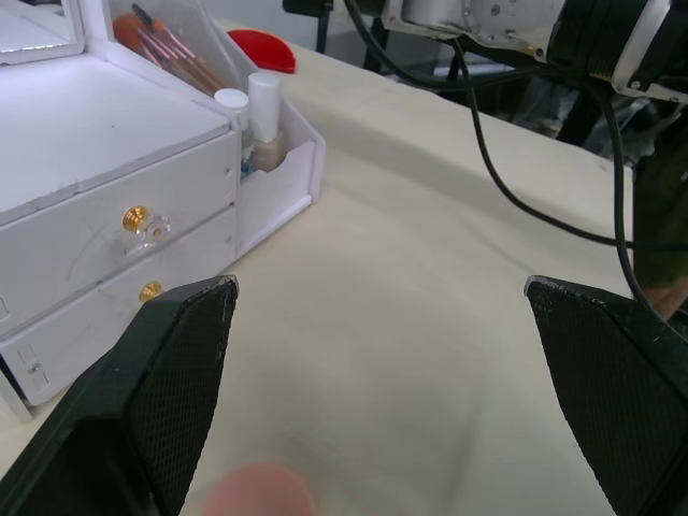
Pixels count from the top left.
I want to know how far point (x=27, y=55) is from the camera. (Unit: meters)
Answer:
around 0.289 m
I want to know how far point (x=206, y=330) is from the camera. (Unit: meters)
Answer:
around 0.081 m
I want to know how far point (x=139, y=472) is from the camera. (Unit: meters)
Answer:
around 0.058 m
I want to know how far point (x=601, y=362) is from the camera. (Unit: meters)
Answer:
around 0.074 m
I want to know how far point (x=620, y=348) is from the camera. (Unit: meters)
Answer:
around 0.069 m
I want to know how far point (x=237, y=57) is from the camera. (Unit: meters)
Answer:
around 0.376 m
